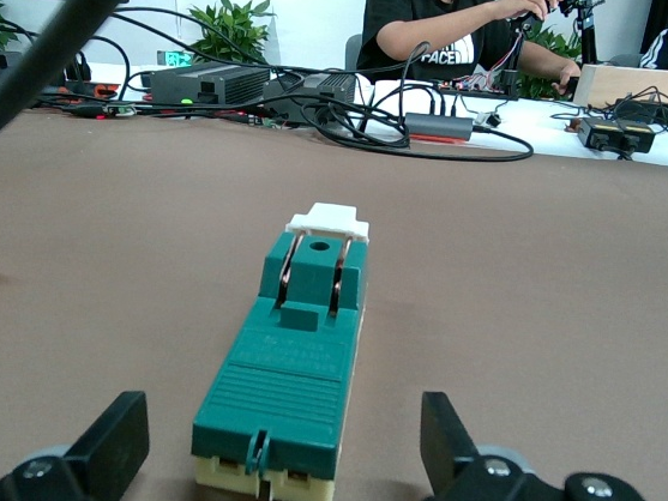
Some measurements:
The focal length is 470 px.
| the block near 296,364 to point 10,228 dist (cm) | 25.5 |
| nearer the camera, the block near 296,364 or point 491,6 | block near 296,364 |
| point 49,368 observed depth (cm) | 18.9 |
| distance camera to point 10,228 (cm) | 30.2 |
